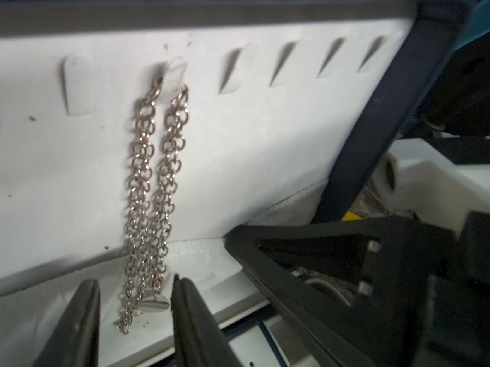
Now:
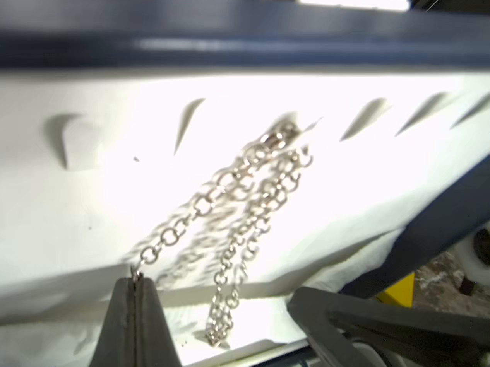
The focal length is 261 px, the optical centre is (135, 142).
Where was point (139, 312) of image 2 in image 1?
moved
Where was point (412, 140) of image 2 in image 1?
[291, 91]
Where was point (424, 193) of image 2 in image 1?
[326, 140]
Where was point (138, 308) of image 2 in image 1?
moved
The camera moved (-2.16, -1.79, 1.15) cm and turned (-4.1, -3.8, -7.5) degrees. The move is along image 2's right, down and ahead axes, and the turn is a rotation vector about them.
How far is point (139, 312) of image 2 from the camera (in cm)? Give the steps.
In image 1: it moved, so can't triangulate
Estimated depth ~ 7.5 cm
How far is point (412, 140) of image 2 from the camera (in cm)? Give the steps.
In image 1: (291, 91)
Lens distortion: small
Corrected for the turn = (291, 91) rotated by (4.1, 3.8, 7.5) degrees = (325, 92)
Disparity in x = 325 - 412 = -87 px
Pixels from centre = 325 - 135 = 190 px
Depth = (focal length * move right - pixels from centre * move ahead) / disparity = (261 * (-2.16) - 190 * 1.15) / (-87) = (-563.76 - 218.5) / (-87) = -782.26 / (-87) = 9.0 cm
